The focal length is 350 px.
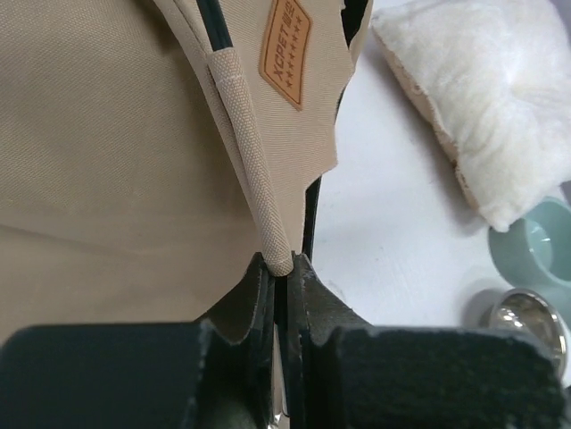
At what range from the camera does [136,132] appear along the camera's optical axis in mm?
174

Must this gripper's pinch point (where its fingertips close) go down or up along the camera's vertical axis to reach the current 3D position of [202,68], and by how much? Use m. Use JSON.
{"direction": "up", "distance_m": 0.066}

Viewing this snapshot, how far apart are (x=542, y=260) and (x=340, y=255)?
0.346 m

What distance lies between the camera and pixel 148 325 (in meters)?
0.033

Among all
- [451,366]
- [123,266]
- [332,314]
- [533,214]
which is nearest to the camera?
[451,366]

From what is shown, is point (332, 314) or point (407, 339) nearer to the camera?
point (407, 339)

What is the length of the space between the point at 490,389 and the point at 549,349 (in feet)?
1.926

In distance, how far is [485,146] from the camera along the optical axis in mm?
464

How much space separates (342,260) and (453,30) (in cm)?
34.3

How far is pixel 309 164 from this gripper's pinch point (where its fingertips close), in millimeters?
50

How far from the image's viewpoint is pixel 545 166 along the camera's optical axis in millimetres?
459

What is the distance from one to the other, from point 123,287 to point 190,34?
163 mm

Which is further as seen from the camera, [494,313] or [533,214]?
[533,214]

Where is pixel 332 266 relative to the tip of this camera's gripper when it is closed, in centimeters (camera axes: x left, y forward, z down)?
(-5.7, 28.8, 4.1)

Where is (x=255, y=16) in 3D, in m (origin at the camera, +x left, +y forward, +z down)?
(0.014, 0.151, -0.088)

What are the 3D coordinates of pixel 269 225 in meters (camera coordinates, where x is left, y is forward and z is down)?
(0.006, 0.120, 0.002)

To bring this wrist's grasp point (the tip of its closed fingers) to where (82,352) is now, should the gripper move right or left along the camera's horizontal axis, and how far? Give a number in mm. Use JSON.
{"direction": "left", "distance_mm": 17}

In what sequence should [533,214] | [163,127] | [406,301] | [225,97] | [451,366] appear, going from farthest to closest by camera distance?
[533,214] > [406,301] > [163,127] > [225,97] > [451,366]

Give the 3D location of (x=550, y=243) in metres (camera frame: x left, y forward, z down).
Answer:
(-0.422, 0.554, 0.038)

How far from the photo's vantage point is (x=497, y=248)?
521 mm

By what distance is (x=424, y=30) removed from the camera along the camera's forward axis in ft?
1.551

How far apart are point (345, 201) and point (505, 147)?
0.222m

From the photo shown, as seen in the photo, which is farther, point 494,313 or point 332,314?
point 494,313

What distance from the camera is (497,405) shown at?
2.9 centimetres

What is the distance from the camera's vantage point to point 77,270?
215mm

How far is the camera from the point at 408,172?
1.689 feet
